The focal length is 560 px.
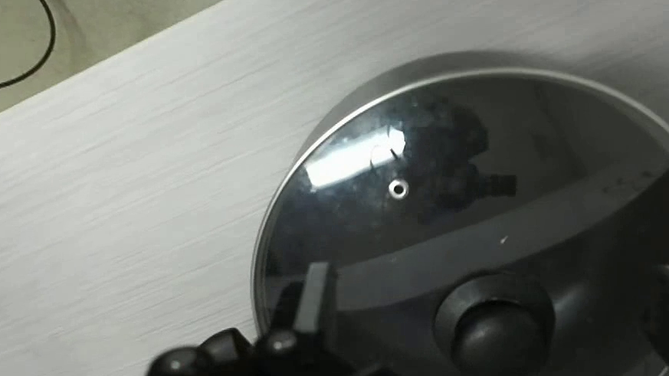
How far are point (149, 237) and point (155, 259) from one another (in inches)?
0.71

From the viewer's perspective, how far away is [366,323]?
31.5 centimetres

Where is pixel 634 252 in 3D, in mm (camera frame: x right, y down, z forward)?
(163, 35, 291)

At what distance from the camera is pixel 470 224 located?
0.952ft

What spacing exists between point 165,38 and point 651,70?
0.312 meters

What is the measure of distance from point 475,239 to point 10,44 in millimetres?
1266

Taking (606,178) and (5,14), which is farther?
(5,14)

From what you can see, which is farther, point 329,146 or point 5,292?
point 5,292

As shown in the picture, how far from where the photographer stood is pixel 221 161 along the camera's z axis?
0.403 meters

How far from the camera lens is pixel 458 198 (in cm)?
28.6

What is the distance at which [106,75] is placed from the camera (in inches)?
15.31

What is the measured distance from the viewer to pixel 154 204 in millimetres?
419

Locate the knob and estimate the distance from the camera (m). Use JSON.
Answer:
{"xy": [502, 337], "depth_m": 0.249}

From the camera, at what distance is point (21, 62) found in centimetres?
127.1

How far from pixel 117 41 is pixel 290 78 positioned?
1.004m

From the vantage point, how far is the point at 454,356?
0.860ft

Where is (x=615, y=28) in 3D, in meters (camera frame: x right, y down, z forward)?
(0.176, -0.100, 0.345)
